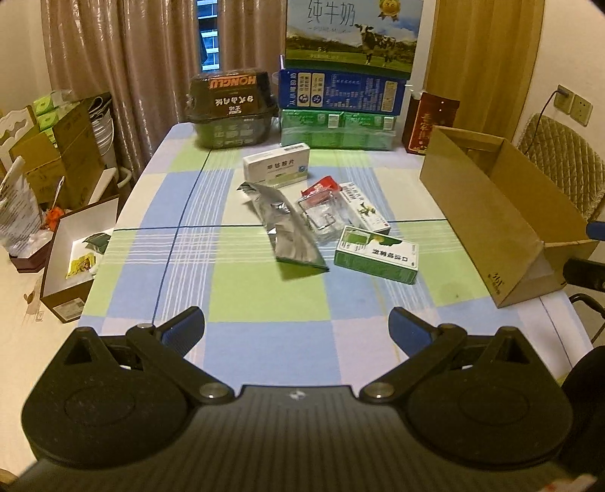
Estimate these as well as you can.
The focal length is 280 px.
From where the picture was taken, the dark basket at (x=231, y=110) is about 21.3 in away.
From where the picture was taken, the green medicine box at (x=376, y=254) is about 14.5 in away.
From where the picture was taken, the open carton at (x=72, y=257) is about 27.1 in away.
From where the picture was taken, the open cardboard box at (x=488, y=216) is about 13.8 in away.
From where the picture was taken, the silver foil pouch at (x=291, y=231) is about 14.7 in away.
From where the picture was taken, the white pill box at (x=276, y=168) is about 19.0 in away.
